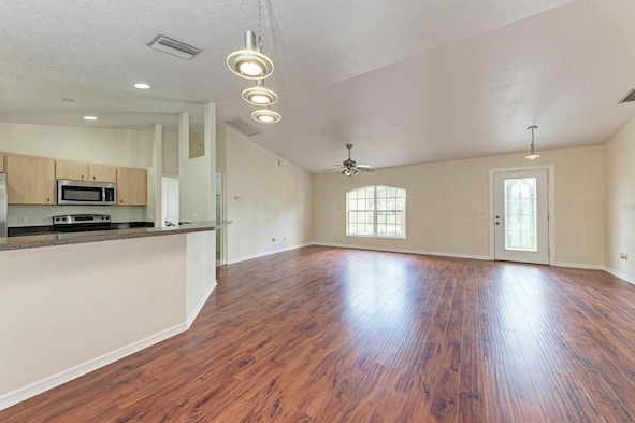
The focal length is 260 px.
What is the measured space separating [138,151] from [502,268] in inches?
320

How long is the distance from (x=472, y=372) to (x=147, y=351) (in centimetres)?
269

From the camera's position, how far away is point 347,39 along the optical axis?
7.74 feet

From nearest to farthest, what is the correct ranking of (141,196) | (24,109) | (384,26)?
(384,26) → (24,109) → (141,196)

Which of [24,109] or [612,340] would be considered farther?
[24,109]

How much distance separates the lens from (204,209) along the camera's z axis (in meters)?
4.19

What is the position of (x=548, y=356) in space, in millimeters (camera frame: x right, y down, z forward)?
(1966, 1230, 2223)

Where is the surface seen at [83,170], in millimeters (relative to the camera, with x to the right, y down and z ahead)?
(-4267, -750, 4688)

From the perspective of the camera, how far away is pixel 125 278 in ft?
7.28

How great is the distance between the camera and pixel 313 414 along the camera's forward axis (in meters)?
1.60

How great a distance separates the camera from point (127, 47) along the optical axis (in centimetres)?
235

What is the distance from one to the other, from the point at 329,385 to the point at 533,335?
7.21ft

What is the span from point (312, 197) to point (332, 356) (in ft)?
23.9

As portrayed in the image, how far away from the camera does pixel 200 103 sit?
3.92m

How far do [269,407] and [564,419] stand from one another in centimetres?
177

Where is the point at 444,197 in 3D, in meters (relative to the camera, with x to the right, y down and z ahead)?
(3.45, -0.39, 7.00)

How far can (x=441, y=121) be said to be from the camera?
183 inches

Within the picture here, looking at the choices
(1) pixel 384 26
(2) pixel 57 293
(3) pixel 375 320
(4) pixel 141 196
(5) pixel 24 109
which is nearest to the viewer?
(2) pixel 57 293

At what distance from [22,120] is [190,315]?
4434 millimetres

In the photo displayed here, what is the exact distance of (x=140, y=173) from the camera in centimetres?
539

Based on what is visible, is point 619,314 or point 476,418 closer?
point 476,418

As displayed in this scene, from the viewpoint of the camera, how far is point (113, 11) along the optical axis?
1903 mm

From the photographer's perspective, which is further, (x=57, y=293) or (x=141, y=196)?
(x=141, y=196)
